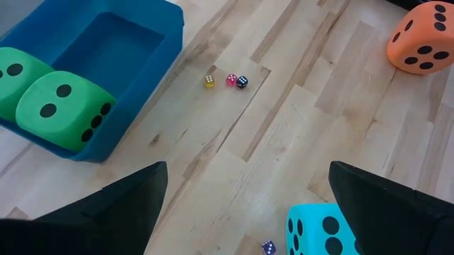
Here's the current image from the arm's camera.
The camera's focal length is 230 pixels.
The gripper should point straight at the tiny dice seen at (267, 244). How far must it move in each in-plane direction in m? right by 0.037, down by 0.177
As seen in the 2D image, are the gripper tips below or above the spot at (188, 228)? above
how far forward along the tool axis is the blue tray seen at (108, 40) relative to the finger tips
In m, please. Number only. 0.316
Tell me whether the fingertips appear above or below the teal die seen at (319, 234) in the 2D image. above
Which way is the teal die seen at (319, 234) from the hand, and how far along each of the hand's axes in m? right by 0.078, down by 0.117, forward by 0.077
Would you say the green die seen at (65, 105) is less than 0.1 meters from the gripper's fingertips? no
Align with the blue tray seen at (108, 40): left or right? left
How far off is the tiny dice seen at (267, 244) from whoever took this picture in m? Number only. 0.285
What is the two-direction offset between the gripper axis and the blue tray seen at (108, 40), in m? left by 0.215, up by 0.066
